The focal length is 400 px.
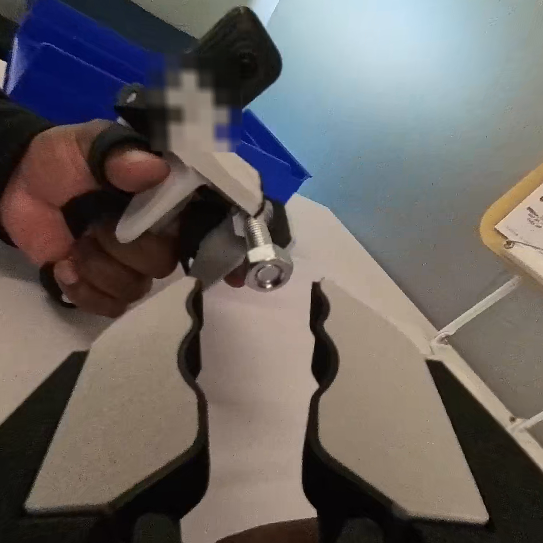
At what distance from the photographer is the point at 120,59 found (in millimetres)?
501

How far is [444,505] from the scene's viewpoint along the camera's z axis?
5.9cm

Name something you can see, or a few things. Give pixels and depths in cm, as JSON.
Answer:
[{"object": "bolt", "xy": [258, 251], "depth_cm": 14.8}]

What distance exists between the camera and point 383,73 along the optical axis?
85.8cm

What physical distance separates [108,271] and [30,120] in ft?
0.343

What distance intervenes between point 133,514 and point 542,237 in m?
0.555

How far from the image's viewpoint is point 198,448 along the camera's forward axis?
6.9 centimetres

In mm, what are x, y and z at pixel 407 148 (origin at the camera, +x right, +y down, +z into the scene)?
(244, -213, 767)

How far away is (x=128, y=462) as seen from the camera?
63mm

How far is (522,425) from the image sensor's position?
429mm

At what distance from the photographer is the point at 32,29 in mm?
451

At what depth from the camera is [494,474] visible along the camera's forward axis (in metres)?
0.064

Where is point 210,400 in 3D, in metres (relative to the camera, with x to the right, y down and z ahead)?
(-0.040, 0.085, 0.249)
